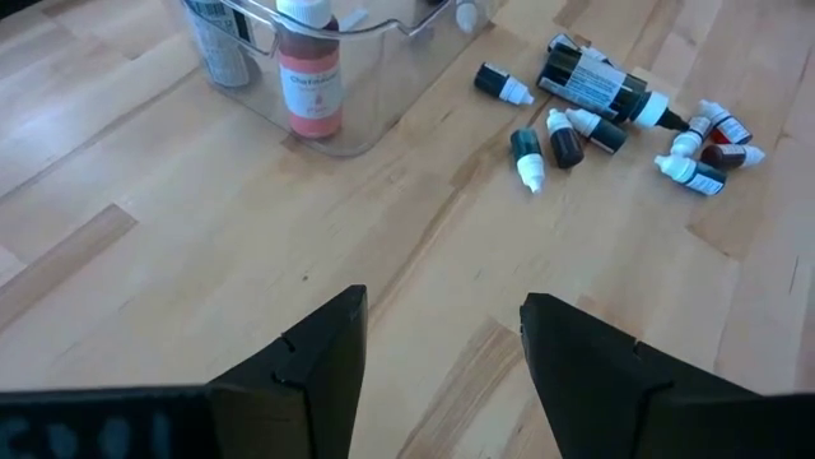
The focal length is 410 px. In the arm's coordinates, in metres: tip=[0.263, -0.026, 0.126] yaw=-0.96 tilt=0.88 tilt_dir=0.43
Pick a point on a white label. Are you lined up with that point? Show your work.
White label: pixel (599, 84)
Spot straight below the gripper: (382, 386)
Error right in the picture ≈ 0.150 m
Error up in the picture ≈ 0.210 m
Picture right, in the arm's axes = (cos(yaw), sin(yaw)) = (cos(-0.96), sin(-0.96)) = (0.574, -0.819)
Picture up, in the arm's axes = (-sin(yaw), cos(yaw)) = (0.819, 0.574)
Move = error right × picture right + error up × picture up = 0.150 × (0.574, -0.819) + 0.210 × (0.819, 0.574) = (0.258, -0.002) m
Goal = tip + move = (0.263, -0.026) + (0.258, -0.002) = (0.521, -0.028) m
Distance to move = √(0.258² + (-0.002)²) = 0.258 m
Lined up (within 0.02 m)? 0.258 ≥ 0.02, so no
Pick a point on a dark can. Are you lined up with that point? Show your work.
Dark can: pixel (217, 38)
Spot straight below the gripper: (382, 386)
Error right in the picture ≈ -0.113 m
Error up in the picture ≈ 0.183 m
Picture right, in the arm's axes = (cos(yaw), sin(yaw)) = (cos(-0.96), sin(-0.96)) = (0.574, -0.819)
Picture up, in the arm's axes = (-sin(yaw), cos(yaw)) = (0.819, 0.574)
Move = error right × picture right + error up × picture up = -0.113 × (0.574, -0.819) + 0.183 × (0.819, 0.574) = (0.085, 0.198) m
Goal = tip + move = (0.263, -0.026) + (0.085, 0.198) = (0.348, 0.172) m
Distance to move = √(0.085² + 0.198²) = 0.215 m
Lined up (within 0.02 m)? 0.215 ≥ 0.02, so no
